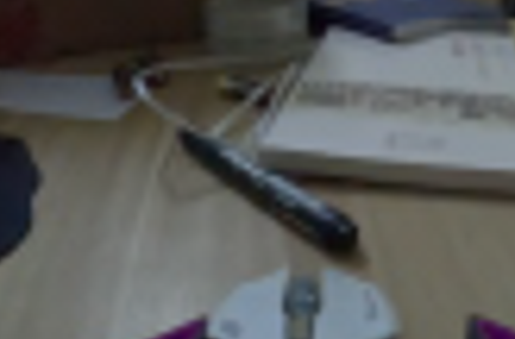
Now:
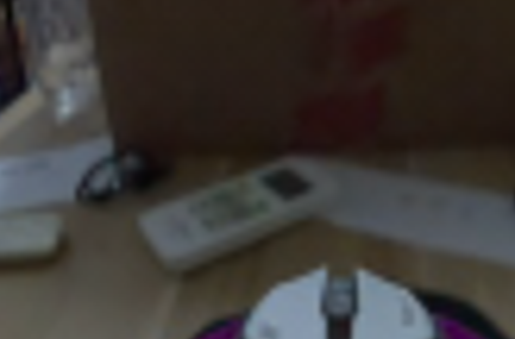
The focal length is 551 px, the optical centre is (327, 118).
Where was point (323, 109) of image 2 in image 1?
out of view
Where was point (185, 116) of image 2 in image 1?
out of view
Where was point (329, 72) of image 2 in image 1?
out of view
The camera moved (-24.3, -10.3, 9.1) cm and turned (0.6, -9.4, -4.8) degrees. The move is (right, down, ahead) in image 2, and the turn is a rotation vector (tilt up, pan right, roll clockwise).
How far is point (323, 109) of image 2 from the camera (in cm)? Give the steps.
In image 1: out of view, so can't triangulate
Depth by eye ~ 44.1 cm
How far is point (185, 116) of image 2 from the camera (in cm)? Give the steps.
In image 1: out of view, so can't triangulate
Depth by eye ~ 43.8 cm
